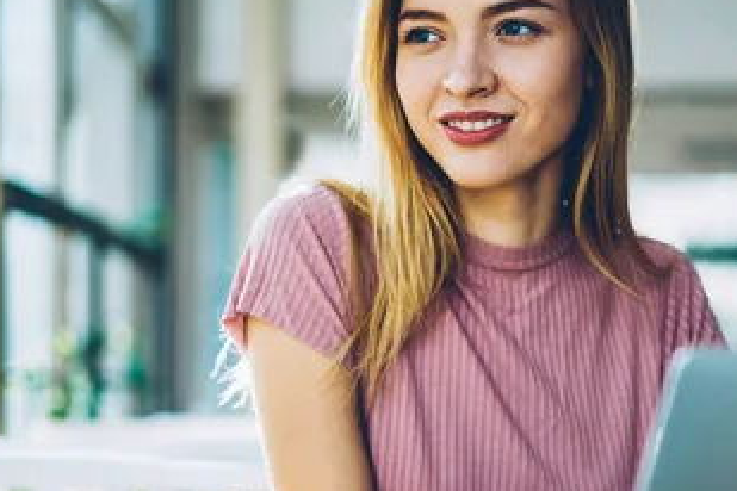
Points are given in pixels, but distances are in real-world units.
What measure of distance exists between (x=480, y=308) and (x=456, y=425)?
0.12 meters

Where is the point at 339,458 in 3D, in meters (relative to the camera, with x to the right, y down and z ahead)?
(-0.02, 0.18, 1.20)

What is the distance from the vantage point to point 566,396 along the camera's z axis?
131 cm

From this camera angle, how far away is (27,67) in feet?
11.8

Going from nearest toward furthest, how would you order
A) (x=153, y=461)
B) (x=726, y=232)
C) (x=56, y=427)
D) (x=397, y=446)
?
(x=397, y=446)
(x=153, y=461)
(x=56, y=427)
(x=726, y=232)

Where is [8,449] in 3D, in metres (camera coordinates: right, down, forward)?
(-0.55, 0.31, 2.23)

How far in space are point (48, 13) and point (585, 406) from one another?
2811mm

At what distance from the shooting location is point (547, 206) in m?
1.41

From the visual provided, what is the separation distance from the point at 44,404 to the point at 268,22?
7.76 feet

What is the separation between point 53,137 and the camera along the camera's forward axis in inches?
150

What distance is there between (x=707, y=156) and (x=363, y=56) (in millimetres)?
4506

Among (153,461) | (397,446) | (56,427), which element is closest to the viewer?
(397,446)

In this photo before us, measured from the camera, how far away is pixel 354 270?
1278 millimetres

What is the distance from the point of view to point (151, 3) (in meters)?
5.59

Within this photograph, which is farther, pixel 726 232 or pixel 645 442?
pixel 726 232

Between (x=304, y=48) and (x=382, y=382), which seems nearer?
(x=382, y=382)

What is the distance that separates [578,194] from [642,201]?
14.3 feet

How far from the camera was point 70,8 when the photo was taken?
4.05 metres

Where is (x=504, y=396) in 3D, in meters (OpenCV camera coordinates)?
(0.12, 0.14, 1.30)

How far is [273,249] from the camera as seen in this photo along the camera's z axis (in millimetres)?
1261

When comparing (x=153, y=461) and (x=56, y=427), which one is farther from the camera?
(x=56, y=427)

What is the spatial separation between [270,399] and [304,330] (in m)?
0.06

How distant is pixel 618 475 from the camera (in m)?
1.28
